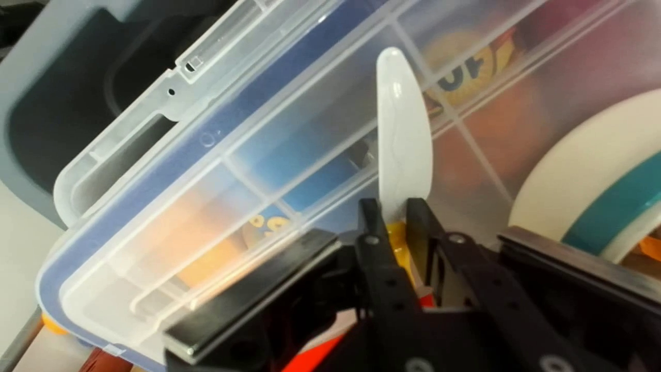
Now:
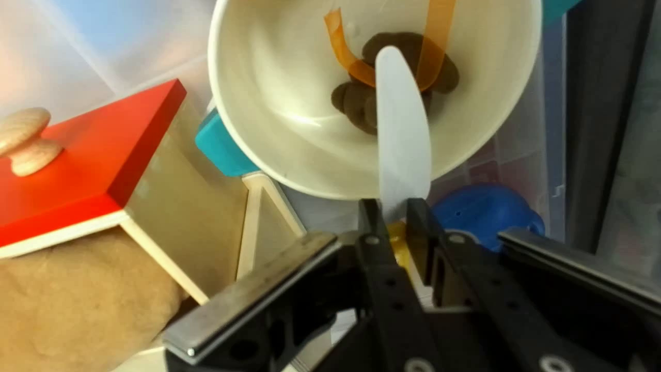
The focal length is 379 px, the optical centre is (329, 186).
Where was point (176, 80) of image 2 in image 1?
hidden
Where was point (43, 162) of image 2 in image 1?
out of view
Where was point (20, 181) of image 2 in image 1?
out of view
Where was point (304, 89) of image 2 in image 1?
hidden
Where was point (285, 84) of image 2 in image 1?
hidden
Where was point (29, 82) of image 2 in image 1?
hidden
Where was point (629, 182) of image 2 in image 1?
out of view
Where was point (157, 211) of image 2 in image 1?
out of view
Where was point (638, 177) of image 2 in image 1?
out of view
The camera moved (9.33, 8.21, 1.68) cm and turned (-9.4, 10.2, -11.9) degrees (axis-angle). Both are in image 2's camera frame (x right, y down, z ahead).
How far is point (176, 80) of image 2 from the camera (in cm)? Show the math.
In image 1: hidden, so can't triangulate
Depth ≈ 19.4 cm
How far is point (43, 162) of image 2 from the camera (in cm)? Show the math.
In image 1: out of view, so can't triangulate
Depth ≈ 16.4 cm
